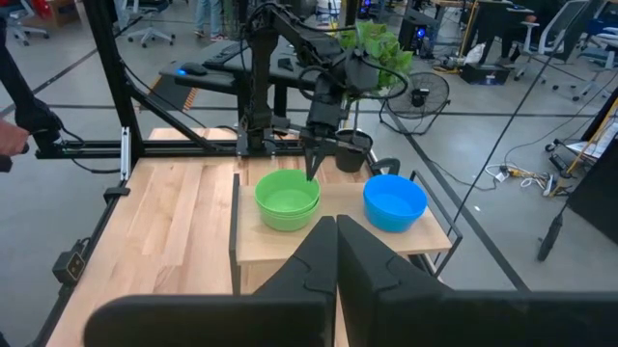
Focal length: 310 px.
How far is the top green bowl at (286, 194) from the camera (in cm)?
58.6
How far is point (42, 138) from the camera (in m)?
0.88
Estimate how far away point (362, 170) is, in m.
0.99
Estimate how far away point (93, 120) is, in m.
2.62
